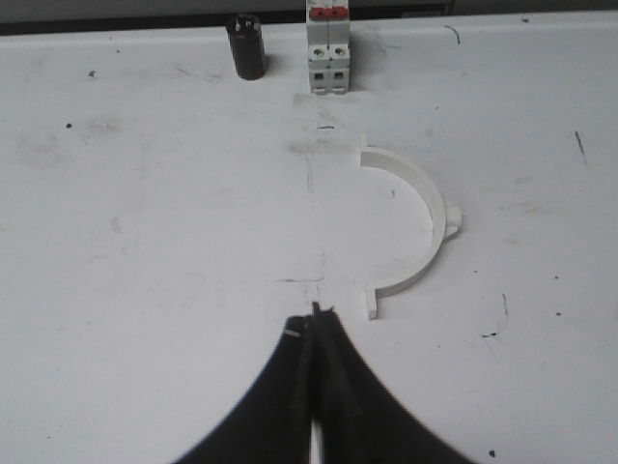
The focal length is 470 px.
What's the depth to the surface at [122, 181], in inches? 15.8 inches
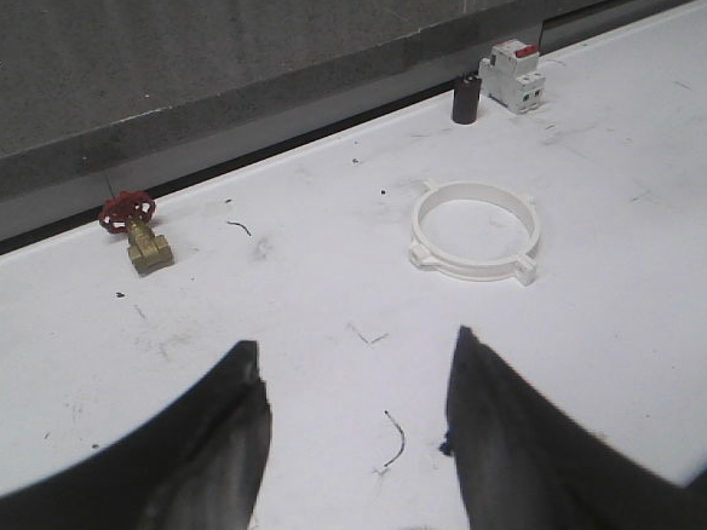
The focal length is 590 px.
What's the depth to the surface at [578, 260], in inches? 21.1 inches
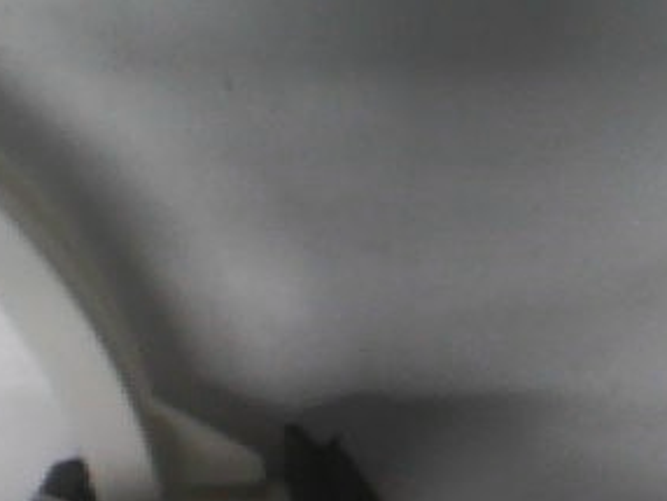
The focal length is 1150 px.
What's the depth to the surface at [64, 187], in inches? 4.7 inches
